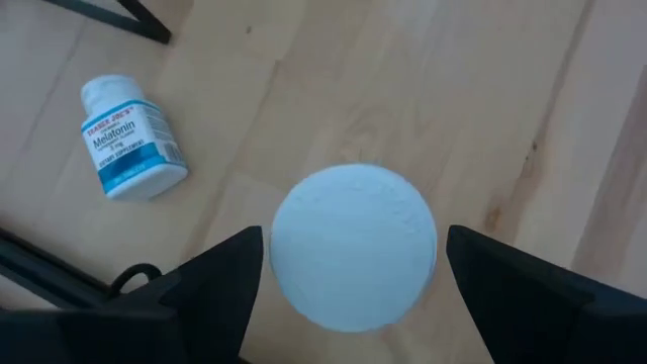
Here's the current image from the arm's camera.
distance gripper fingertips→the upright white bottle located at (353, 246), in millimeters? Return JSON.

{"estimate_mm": 11}

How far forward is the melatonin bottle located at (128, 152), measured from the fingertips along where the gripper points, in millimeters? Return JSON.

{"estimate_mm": 117}

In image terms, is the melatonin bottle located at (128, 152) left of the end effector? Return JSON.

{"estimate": true}

